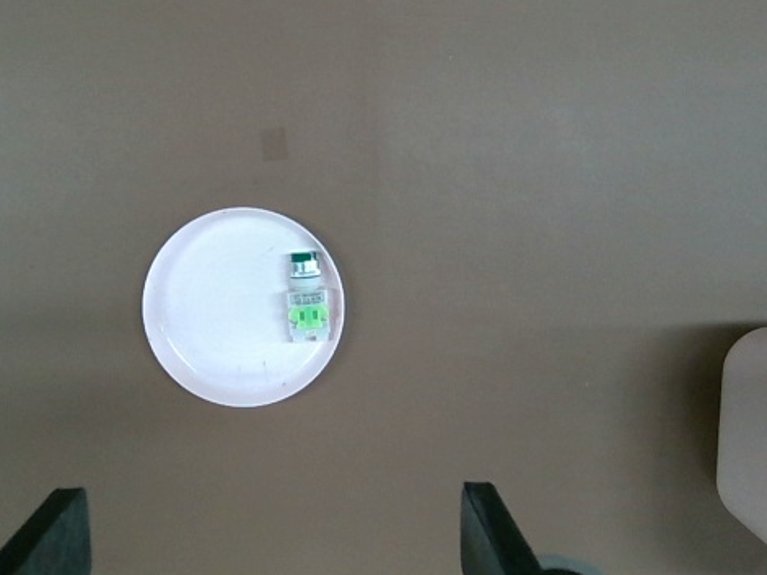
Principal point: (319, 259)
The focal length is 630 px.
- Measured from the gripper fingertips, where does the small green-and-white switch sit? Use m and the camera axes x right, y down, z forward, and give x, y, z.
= [-0.001, -0.022, 0.408]
